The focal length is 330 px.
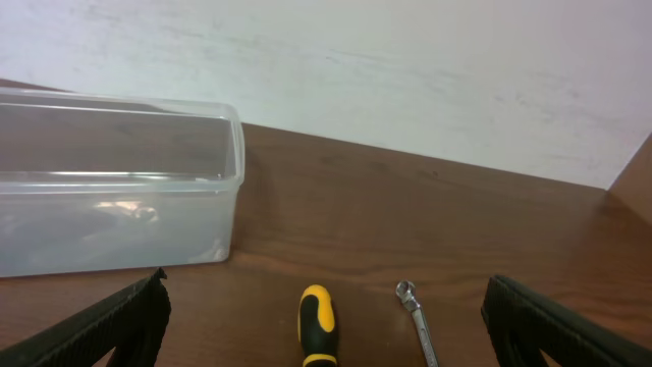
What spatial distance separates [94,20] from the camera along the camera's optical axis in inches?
21.12

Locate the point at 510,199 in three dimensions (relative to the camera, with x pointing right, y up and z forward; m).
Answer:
(0.309, -0.029, 0.540)

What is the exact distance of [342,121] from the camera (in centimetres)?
59.9

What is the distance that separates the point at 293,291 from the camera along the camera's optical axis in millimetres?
309

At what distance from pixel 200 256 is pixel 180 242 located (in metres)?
0.026

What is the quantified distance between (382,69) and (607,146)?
43.8 cm

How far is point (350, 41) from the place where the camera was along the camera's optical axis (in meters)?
0.527

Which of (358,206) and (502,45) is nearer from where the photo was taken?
(358,206)

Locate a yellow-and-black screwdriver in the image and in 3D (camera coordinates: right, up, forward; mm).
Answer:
(317, 325), at (-4, -108, 249)

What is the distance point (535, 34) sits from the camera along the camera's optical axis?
1.671ft

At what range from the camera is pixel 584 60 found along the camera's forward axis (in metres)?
0.525

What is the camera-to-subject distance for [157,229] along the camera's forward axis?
27.2 centimetres

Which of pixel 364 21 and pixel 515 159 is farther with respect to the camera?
pixel 515 159

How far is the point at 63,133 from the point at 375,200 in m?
0.382

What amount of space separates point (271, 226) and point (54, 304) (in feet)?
0.661

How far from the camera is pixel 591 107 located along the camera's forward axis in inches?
22.11

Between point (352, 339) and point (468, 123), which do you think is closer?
point (352, 339)

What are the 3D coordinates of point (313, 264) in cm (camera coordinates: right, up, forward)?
(-1.0, -8.5, 34.2)

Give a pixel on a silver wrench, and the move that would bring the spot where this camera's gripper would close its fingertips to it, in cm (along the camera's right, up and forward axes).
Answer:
[417, 318], offset (8.7, -9.1, 20.8)
